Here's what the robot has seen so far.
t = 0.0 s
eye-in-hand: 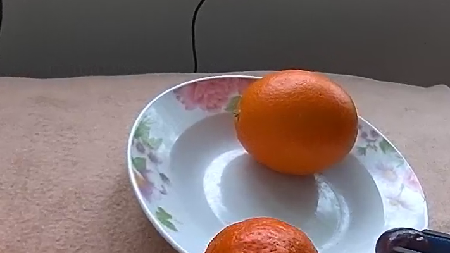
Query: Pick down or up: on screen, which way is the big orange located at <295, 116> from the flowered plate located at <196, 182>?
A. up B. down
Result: A.
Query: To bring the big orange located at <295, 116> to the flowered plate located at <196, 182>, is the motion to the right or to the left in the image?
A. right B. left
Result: B.
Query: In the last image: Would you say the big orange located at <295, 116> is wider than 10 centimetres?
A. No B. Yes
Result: A.
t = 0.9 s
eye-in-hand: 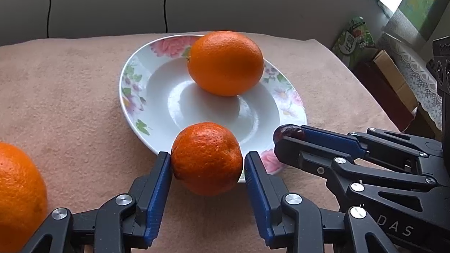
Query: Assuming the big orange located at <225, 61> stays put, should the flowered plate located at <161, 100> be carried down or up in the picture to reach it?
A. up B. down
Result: A.
